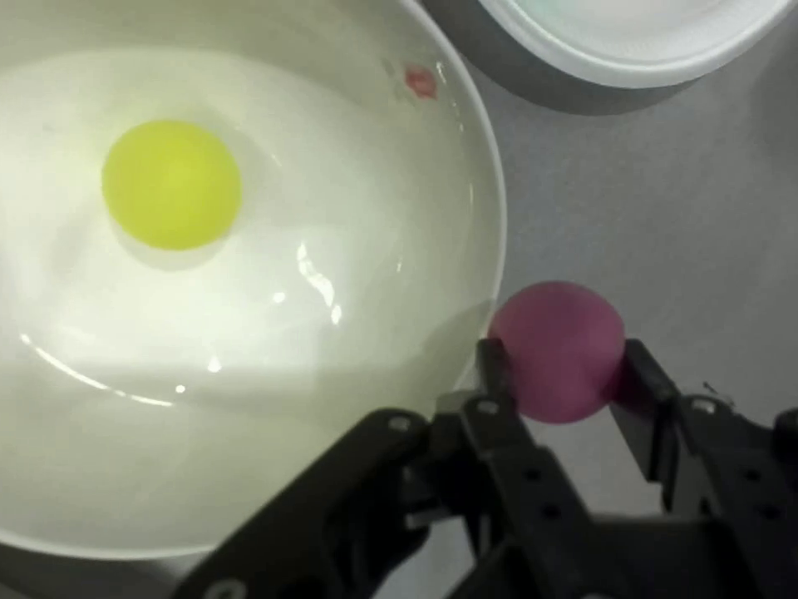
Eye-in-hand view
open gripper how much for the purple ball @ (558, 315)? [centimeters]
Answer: ~3.6 centimeters
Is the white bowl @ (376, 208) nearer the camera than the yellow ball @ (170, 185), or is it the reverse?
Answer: the yellow ball
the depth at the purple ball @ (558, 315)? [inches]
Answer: ~6.4 inches
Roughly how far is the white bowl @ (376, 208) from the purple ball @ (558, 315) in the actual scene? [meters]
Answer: ~0.091 meters
